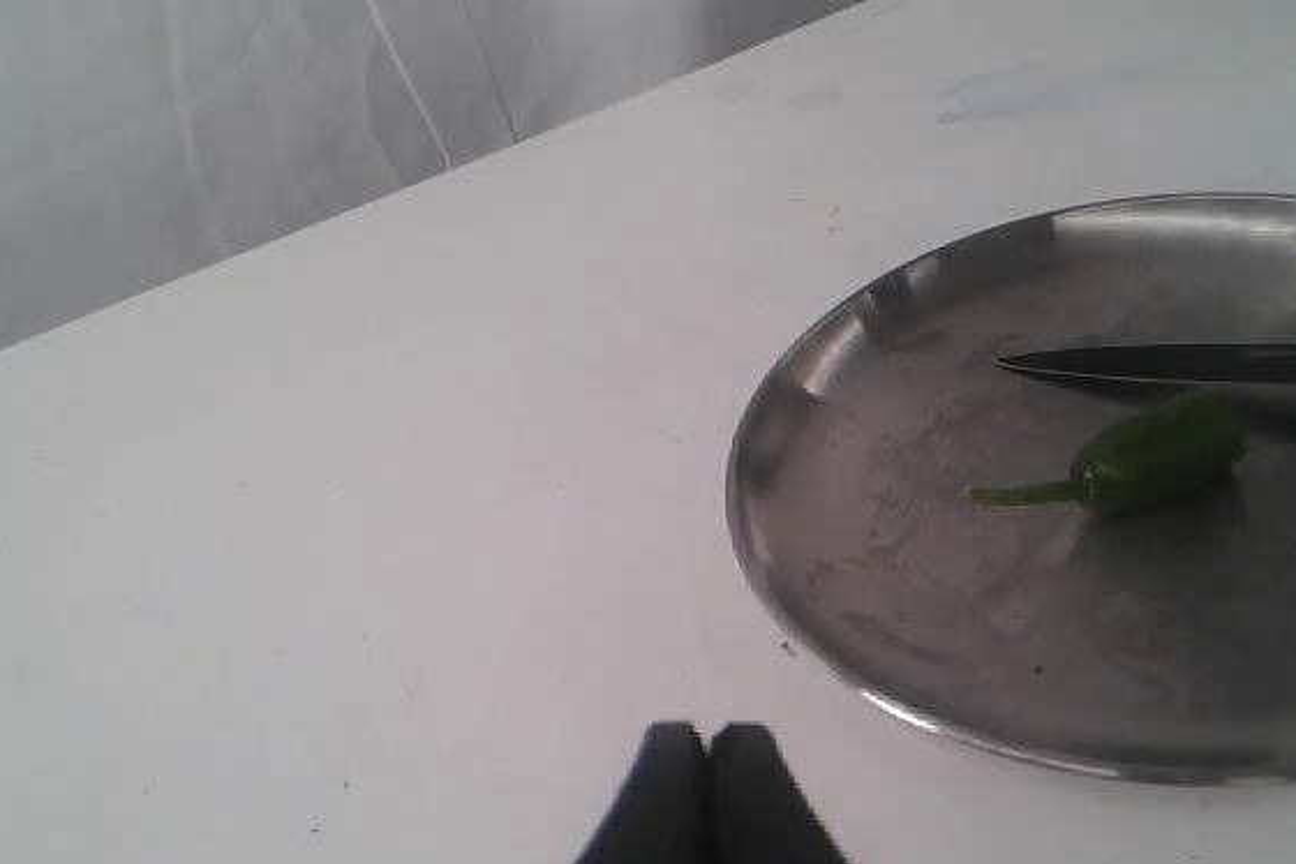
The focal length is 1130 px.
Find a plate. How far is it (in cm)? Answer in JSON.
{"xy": [1237, 634], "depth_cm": 26.2}
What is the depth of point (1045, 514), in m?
0.31
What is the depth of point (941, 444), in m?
0.35
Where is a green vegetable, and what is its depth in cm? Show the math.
Location: (1149, 460)
Edges: (1095, 435), (1129, 513)
Size in pixels = sqrt((1129 - 1095)^2 + (513 - 435)^2) = 85 px
True size: about 2.1 cm
Depth = focal length * true size / size in pixels = 1130 * 2.1 / 85 = 27.9 cm
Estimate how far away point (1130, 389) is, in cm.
34.7
